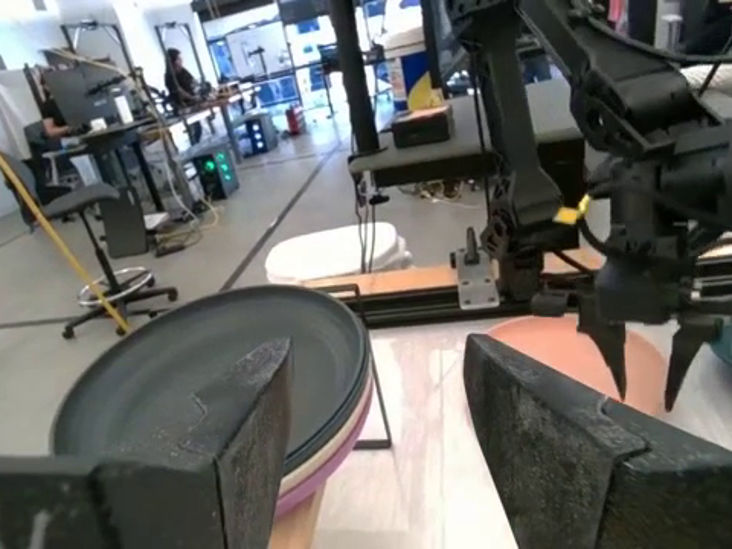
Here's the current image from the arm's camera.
Operator: At what distance from the camera does the surface at <205, 229> appear? Spell it out.
Robot: Three hundred ninety-six centimetres.
Operator: At what distance from the camera does the surface at <273, 189> appear? Spell it out.
Robot: Four hundred fifty-six centimetres.
Operator: At what distance from the camera does the surface at <269, 31> appear? Spell it out.
Robot: Five hundred fifteen centimetres.
Operator: At what distance from the camera does the surface at <171, 267> appear? Spell it out.
Robot: Three hundred thirty-five centimetres.
Operator: At what distance from the camera does the surface at <61, 80> appear? Spell it out.
Robot: Three hundred forty-five centimetres.
Operator: At what distance from the camera does the surface at <513, 340> appear? Spell it out.
Robot: Fifty-eight centimetres.
Operator: Judging from the image, how far is the surface at <255, 439> from the surface at <269, 31>? Spell it out.
Robot: Five hundred seventy-nine centimetres.
